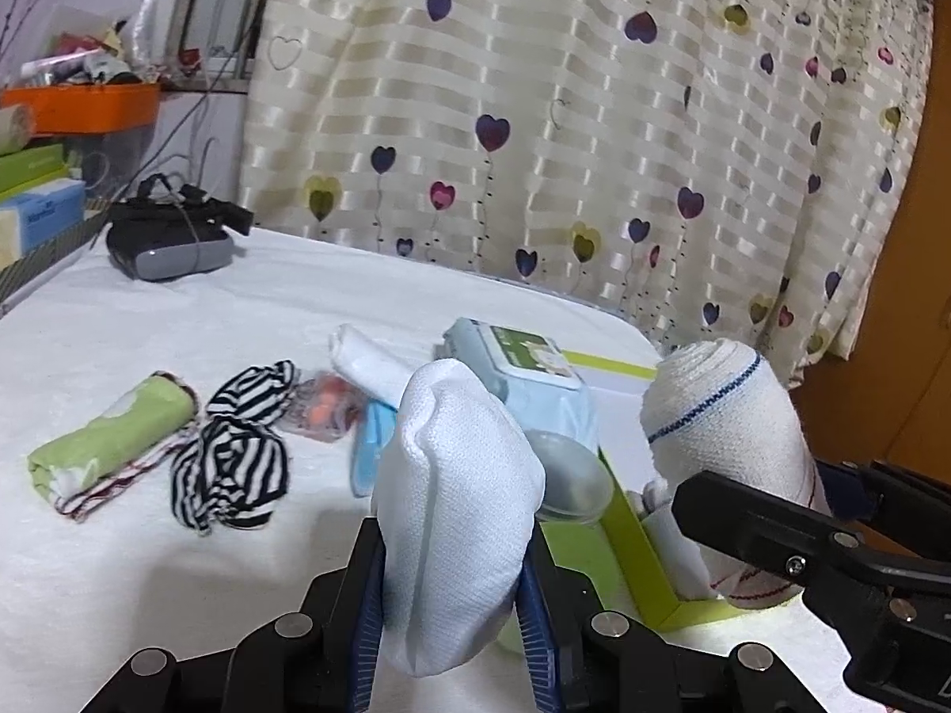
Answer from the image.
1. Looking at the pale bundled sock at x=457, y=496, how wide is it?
3.5cm
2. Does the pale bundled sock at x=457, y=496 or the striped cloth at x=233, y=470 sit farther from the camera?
The striped cloth
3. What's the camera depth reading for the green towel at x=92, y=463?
20.3cm
